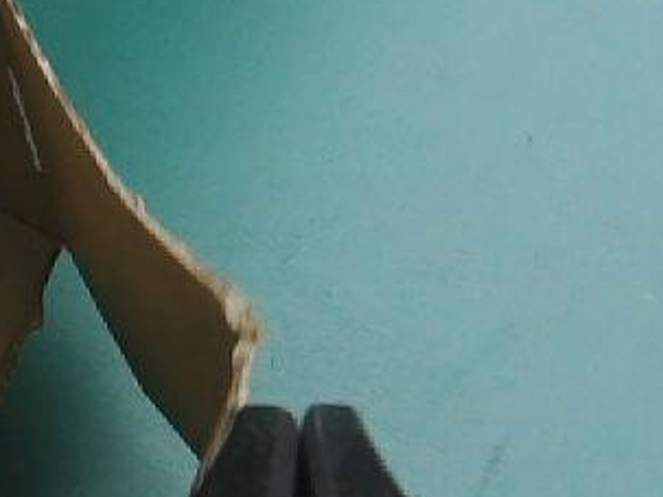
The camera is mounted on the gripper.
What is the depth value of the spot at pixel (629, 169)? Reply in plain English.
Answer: 501 mm, roughly.
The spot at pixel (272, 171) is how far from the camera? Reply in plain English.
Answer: About 476 mm from the camera.
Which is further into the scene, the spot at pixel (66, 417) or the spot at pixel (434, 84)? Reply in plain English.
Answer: The farther one is the spot at pixel (434, 84).
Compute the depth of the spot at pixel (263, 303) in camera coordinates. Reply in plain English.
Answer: The camera is 453 mm from the spot at pixel (263, 303).
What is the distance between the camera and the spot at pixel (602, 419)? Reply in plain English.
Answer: Somewhere near 454 mm.
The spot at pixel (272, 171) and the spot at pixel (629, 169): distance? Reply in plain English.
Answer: Close to 164 mm.
